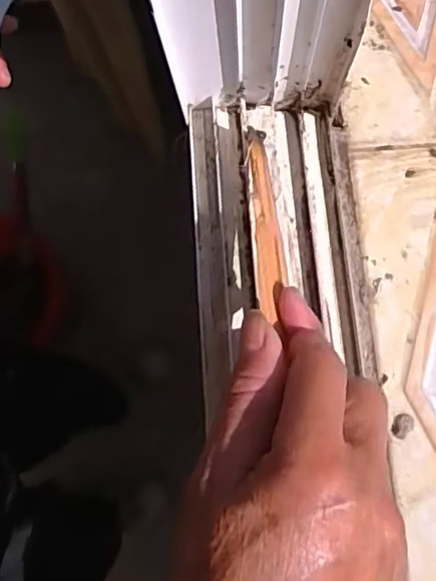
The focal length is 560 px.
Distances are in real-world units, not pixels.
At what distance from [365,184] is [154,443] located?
3.417ft

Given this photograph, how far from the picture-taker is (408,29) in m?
0.284

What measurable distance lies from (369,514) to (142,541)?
1.070 m

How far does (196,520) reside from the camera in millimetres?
188

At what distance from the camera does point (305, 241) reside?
11.28 inches

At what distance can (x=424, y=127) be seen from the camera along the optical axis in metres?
0.283

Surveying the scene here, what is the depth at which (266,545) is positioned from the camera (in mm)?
171

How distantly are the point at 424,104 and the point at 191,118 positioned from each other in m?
0.126

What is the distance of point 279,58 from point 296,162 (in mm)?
67

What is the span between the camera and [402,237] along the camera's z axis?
28.0cm

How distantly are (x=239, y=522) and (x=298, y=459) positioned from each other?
0.077 ft

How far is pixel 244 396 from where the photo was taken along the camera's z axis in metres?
0.201

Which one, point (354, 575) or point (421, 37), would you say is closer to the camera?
point (354, 575)

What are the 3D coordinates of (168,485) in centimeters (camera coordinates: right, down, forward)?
(-9.4, 36.2, 123.0)

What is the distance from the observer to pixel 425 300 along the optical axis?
27.8cm

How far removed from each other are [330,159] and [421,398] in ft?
0.403

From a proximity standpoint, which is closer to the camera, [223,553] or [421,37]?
[223,553]

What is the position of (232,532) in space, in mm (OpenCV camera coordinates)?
(4, 64, 176)

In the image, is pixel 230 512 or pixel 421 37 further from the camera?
pixel 421 37

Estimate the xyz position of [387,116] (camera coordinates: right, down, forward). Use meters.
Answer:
(0.091, -0.094, 0.283)

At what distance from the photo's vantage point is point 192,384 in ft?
4.172
